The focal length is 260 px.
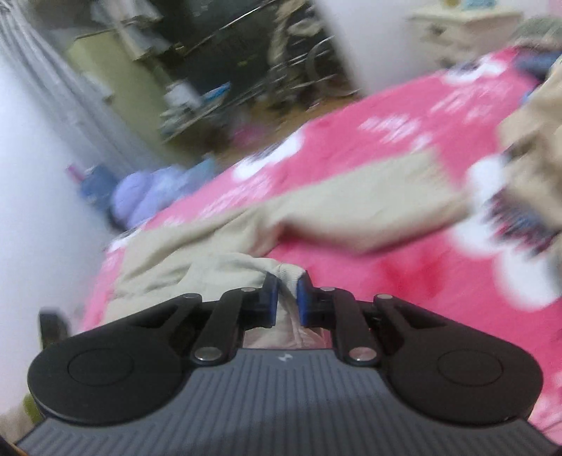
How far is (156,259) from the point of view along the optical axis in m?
0.522

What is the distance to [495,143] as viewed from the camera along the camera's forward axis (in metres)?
0.306

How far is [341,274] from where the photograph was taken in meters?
0.312

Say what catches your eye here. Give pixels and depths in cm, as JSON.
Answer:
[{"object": "pink bedspread", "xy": [404, 280], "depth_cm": 26.3}]

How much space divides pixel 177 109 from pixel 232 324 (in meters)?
2.306

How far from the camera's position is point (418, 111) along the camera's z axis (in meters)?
0.449

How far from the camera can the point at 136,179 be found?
1051 mm

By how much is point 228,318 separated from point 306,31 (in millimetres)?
1973

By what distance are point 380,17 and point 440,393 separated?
1.642 meters

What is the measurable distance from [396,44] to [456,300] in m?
1.541

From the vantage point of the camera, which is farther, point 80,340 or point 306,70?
point 306,70

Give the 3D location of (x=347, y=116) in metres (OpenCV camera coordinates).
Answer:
(0.143, -0.222, 0.560)

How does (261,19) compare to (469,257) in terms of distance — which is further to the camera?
(261,19)

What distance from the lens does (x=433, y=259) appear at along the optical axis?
26.0cm

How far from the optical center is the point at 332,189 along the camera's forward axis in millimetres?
368

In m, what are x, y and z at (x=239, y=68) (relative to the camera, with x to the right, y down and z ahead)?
(-0.544, -1.720, 2.740)

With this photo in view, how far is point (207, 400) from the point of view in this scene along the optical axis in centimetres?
4.0
